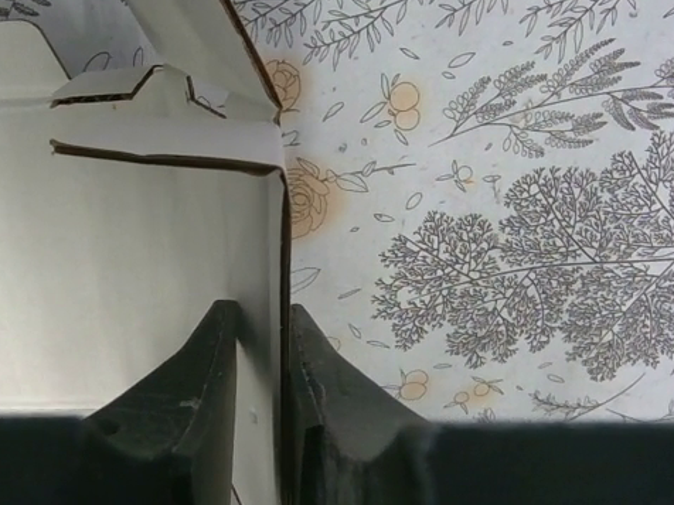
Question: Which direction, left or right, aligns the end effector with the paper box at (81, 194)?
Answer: left

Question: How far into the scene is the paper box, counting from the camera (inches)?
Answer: approx. 7.9 in

